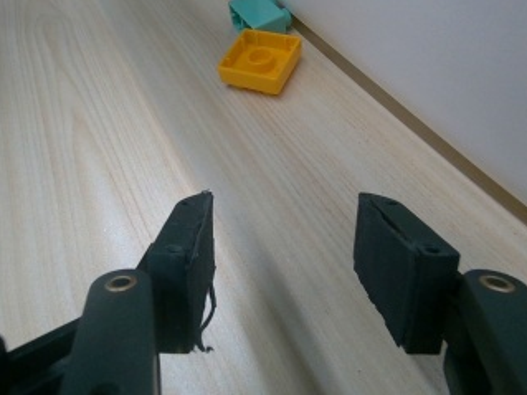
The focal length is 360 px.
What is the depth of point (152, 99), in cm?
18.8
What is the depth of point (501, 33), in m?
0.096
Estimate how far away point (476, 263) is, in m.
0.122
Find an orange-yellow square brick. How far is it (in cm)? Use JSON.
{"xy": [258, 63], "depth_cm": 17.4}
